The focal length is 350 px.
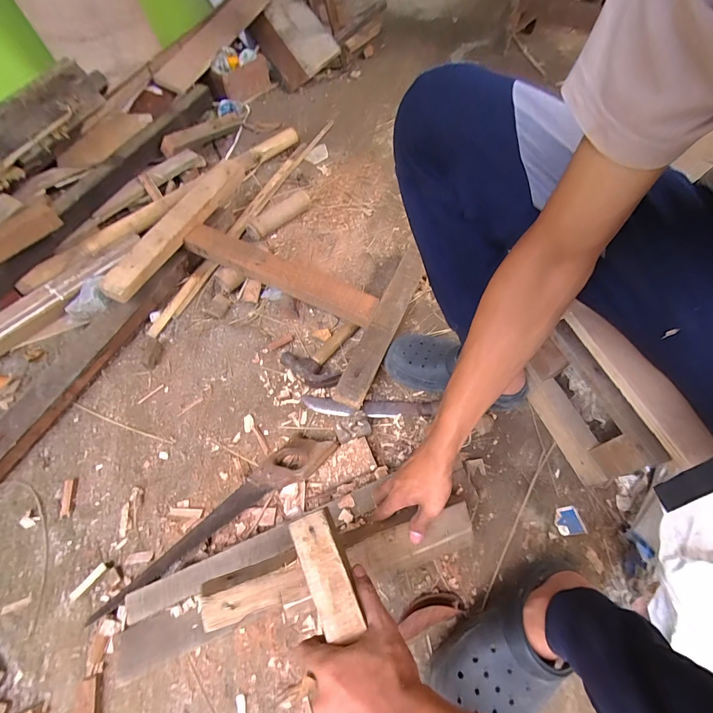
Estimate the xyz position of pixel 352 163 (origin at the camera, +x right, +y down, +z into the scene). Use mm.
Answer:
(-12, -608, 1108)

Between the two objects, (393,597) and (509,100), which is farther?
(393,597)

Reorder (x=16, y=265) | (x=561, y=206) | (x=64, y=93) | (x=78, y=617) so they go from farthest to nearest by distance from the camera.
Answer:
(x=64, y=93) → (x=16, y=265) → (x=78, y=617) → (x=561, y=206)

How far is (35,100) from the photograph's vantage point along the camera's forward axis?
2.659ft

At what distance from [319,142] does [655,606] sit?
1338 millimetres

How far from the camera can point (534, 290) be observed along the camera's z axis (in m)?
0.338

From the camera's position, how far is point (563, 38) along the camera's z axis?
66.95 inches

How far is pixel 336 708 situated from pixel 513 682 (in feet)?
0.963

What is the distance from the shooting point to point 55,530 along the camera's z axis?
1.912 ft

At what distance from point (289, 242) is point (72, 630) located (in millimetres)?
830

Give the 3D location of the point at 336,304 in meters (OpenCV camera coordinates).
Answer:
(-0.043, -0.110, 0.751)

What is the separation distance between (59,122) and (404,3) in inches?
86.53

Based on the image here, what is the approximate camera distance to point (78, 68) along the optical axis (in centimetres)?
84.4

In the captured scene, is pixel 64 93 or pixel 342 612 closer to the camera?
pixel 342 612

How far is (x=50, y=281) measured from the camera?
765 millimetres

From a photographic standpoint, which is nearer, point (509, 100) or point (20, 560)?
point (509, 100)

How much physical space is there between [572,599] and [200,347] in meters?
0.744

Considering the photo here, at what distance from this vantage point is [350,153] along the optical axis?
3.759ft

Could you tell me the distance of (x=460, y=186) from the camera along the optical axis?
1.309 ft

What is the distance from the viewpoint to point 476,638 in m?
0.469

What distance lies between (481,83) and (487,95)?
0.042ft

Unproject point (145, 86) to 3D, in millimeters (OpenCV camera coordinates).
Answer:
(-587, -750, 978)

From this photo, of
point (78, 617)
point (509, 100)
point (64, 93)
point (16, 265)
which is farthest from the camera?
point (64, 93)
